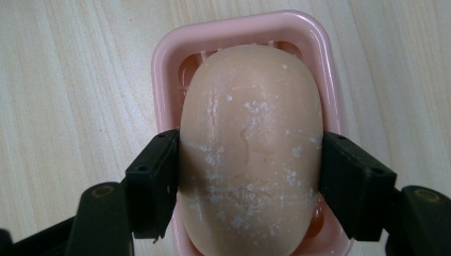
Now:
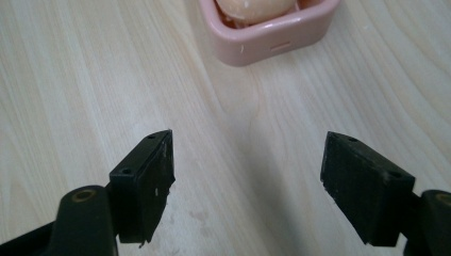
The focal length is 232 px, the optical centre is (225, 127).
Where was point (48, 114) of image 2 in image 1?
out of view
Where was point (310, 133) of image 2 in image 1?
out of view
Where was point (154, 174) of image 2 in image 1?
on the gripper
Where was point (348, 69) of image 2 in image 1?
out of view
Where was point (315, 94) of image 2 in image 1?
out of view
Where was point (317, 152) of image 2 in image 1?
out of view
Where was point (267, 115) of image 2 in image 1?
out of view
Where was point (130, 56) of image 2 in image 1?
hidden
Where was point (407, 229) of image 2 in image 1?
on the gripper
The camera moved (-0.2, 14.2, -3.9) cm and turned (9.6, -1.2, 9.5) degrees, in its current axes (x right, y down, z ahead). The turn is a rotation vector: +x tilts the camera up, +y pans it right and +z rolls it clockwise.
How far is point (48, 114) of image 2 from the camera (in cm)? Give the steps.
Match in image 1: out of view, so can't triangulate
Depth by eye ≈ 17.4 cm
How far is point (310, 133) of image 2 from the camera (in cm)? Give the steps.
Match in image 1: out of view, so can't triangulate
Depth by eye ≈ 15.4 cm
